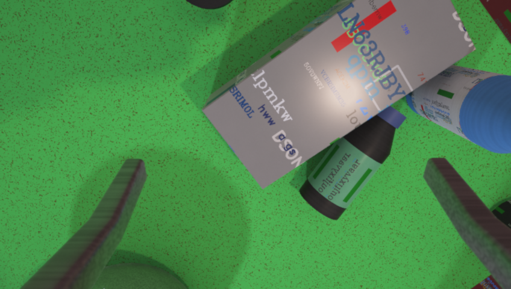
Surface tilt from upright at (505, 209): 0 deg
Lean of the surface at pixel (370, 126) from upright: 43 deg
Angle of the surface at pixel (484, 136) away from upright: 22 deg
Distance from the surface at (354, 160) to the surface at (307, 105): 7.7 centimeters
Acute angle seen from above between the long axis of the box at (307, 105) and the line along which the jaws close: 35 deg
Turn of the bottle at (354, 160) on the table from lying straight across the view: 57 deg
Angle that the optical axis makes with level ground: 73 deg
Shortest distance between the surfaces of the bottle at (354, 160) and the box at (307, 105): 0.7 centimeters
